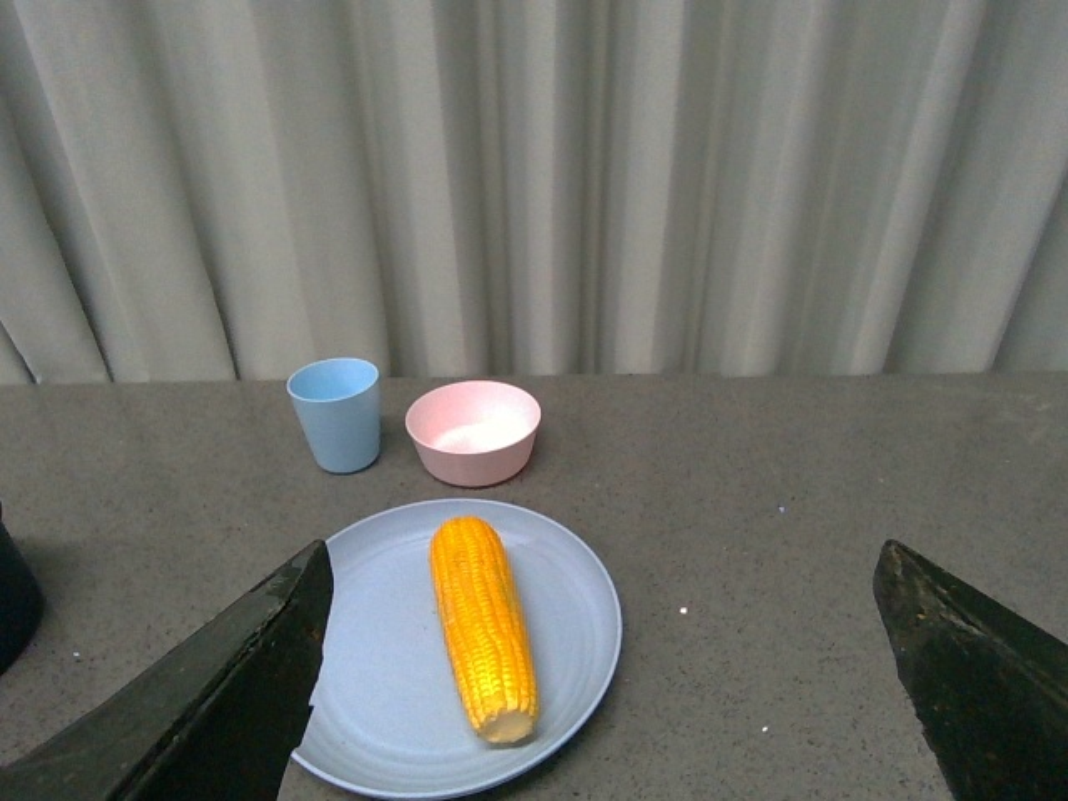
<question>Rejecting the object shown higher in the frame, which of the corn at (479,609) or the cup at (336,421) would be chosen?
Options: the cup | the corn</question>
<answer>the corn</answer>
<question>Reading the photo as a north-up map, which of the corn at (479,609) or the cup at (336,421) would you reach first when walking in from its northern edge?
Options: the corn | the cup</question>
<answer>the cup</answer>
